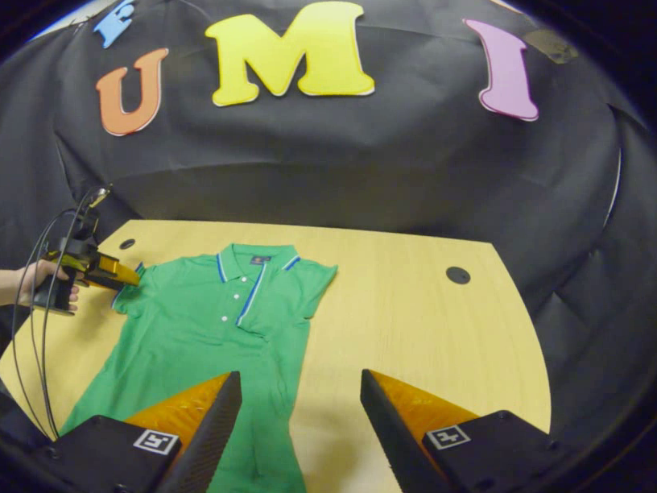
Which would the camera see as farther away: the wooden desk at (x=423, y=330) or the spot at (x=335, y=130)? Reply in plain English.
The spot at (x=335, y=130), I'd say.
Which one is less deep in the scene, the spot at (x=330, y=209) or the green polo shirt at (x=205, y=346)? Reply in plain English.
Looks like the green polo shirt at (x=205, y=346).
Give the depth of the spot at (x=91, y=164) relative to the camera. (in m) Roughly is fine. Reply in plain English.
Its depth is about 0.54 metres.
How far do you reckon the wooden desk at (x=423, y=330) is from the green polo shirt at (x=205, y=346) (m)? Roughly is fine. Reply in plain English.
They're about 0.34 metres apart.
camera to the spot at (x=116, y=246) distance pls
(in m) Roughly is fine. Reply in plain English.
The spot at (x=116, y=246) sits about 0.57 metres away.
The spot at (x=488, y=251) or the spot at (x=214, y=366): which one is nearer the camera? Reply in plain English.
The spot at (x=214, y=366).
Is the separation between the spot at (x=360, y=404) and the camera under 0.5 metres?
yep
